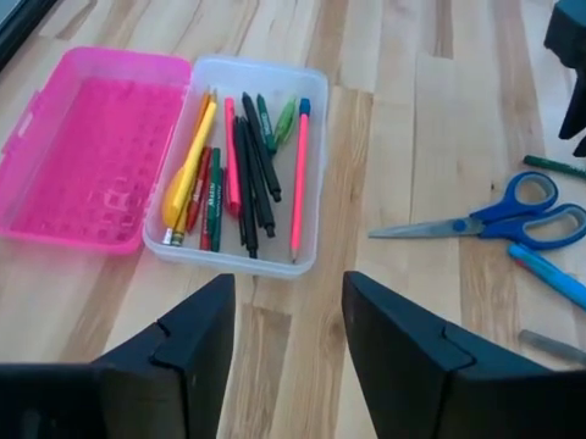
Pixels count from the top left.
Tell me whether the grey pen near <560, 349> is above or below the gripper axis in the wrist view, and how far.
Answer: down by 13.7 cm
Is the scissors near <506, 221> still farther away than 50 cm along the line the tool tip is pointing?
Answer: nope
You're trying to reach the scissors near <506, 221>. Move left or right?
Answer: right
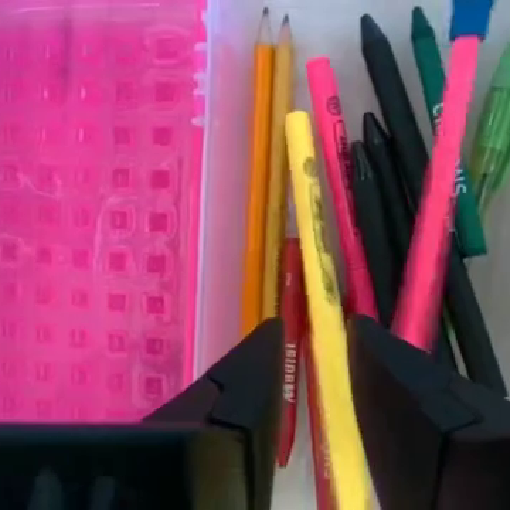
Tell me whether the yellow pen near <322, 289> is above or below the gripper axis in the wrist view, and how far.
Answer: up by 0.5 cm
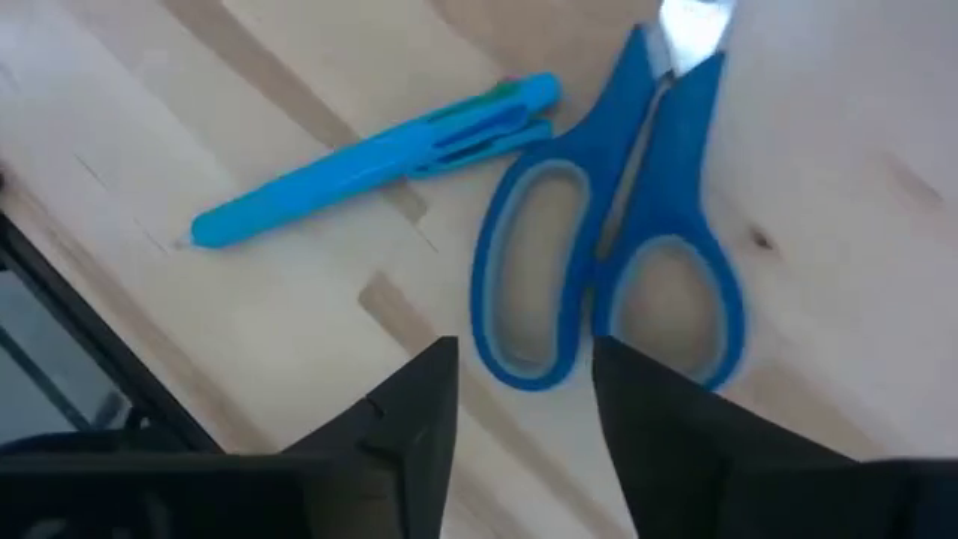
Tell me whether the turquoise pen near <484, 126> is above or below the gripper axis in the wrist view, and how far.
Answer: up by 4.7 cm
